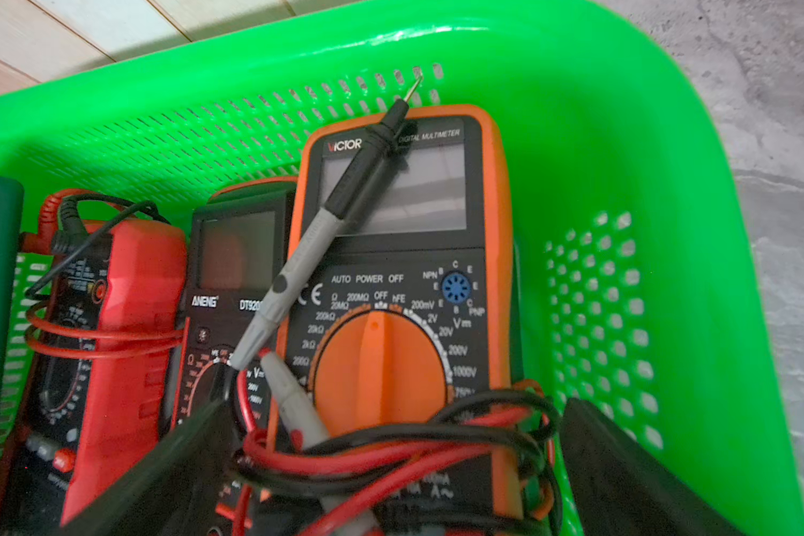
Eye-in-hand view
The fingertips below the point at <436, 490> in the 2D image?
No
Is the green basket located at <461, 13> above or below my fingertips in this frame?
Above
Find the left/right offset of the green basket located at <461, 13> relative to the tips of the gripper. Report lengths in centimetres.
1.9 cm right
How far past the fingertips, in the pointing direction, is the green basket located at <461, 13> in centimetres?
Around 6.5 cm
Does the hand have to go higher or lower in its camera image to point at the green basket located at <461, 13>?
Up
